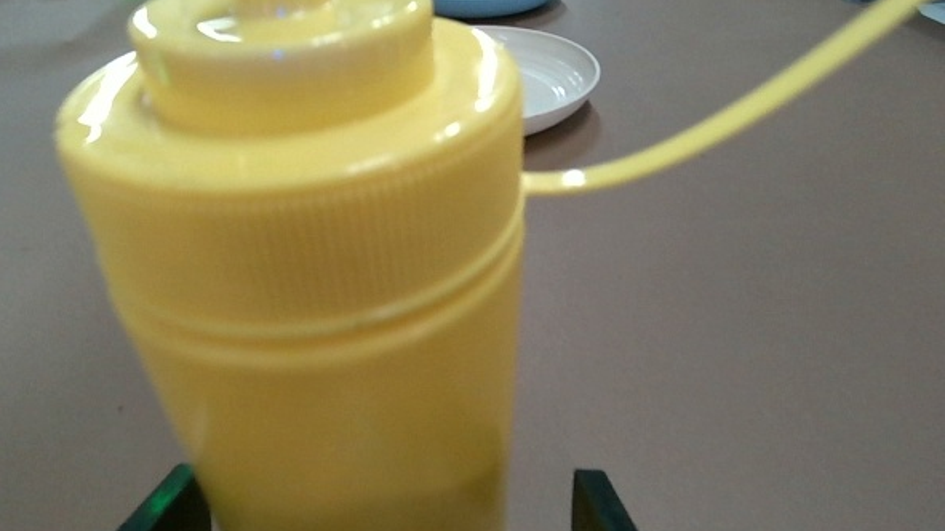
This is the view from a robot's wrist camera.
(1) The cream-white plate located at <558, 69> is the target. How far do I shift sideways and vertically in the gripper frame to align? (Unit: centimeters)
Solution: right 11.0 centimeters, up 16.9 centimeters
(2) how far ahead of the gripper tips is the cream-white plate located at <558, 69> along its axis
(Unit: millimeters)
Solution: about 347 millimeters
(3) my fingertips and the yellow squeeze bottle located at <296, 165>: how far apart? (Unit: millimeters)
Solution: about 110 millimeters
